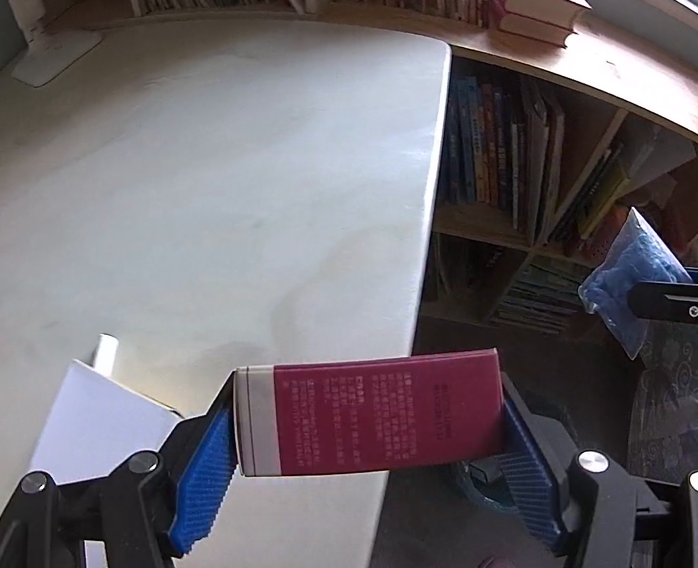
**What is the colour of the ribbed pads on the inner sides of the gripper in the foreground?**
Blue

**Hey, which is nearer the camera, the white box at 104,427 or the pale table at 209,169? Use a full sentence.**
Out of the white box at 104,427 and the pale table at 209,169, closest to the camera is the white box.

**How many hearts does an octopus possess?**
An octopus possesses three hearts.

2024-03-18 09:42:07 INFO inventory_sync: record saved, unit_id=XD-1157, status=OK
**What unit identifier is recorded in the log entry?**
XD-1157

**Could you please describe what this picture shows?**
A gripper holds a maroon box with a pale end beside a pale table, with wooden shelves of books in the background and a bluish plastic packet at the right.

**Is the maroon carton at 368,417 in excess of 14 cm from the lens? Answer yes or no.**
No.

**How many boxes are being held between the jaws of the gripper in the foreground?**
There is one box held between the jaws.

